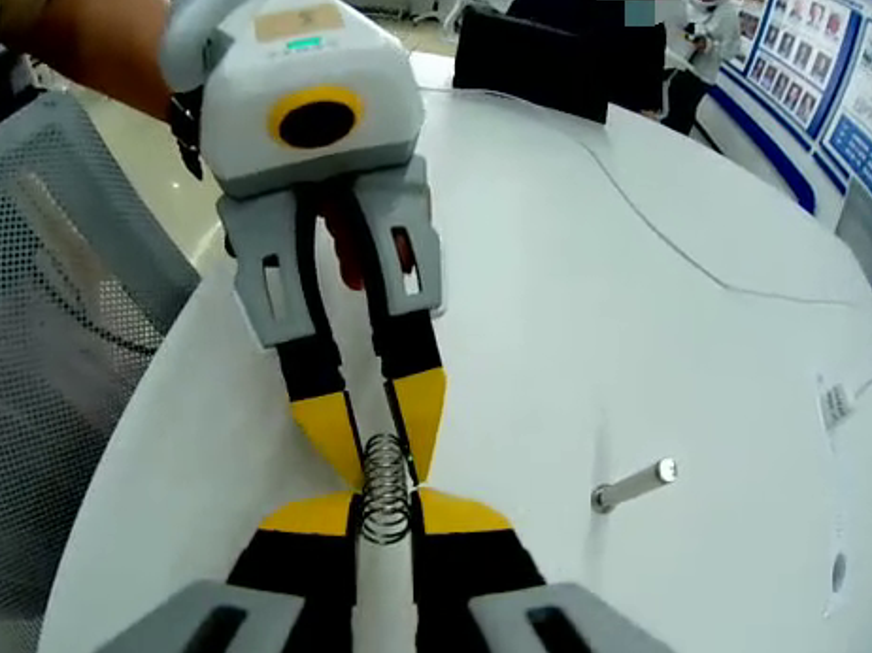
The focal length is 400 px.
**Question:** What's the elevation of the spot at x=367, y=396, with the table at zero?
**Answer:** Approximately 0.000m.

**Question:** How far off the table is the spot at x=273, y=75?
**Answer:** Approximately 0.160m.

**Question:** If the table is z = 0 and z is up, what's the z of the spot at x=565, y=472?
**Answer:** Approximately 0.000m.

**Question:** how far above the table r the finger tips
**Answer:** Approximately 0.059m.

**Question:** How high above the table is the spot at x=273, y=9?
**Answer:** Approximately 0.174m.

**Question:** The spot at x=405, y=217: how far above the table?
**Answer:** Approximately 0.096m.

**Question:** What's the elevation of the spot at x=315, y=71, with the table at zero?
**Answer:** Approximately 0.160m.

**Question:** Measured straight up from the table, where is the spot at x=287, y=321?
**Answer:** Approximately 0.076m.

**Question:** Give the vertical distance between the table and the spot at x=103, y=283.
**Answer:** Approximately 0.024m.

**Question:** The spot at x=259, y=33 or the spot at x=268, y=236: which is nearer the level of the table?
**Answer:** The spot at x=268, y=236.

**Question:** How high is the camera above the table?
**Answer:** Approximately 0.196m.

